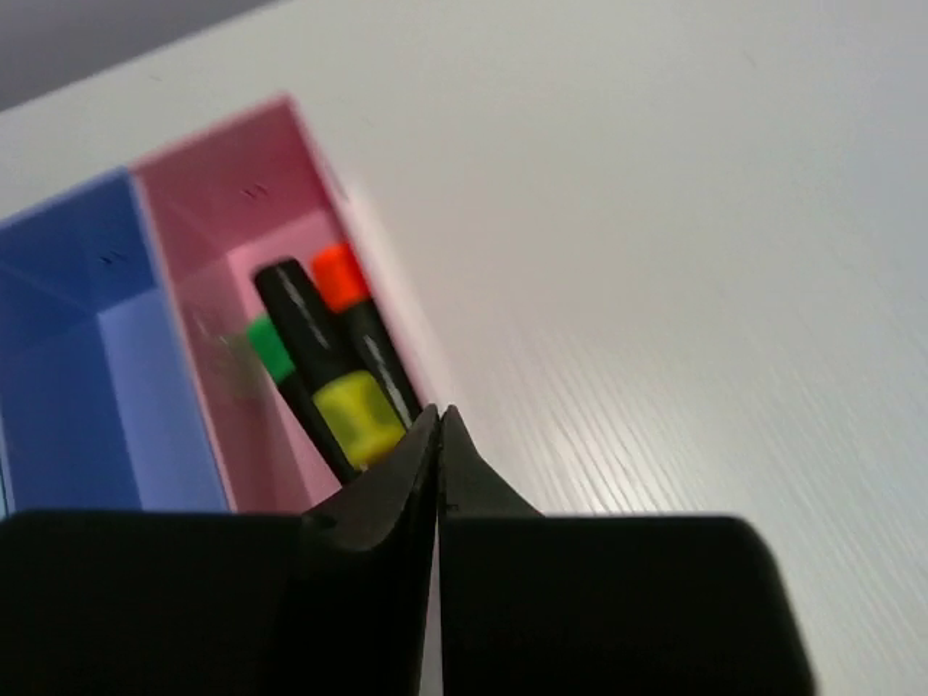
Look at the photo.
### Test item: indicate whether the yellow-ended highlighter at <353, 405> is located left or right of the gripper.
left

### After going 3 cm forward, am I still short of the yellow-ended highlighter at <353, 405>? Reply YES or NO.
YES

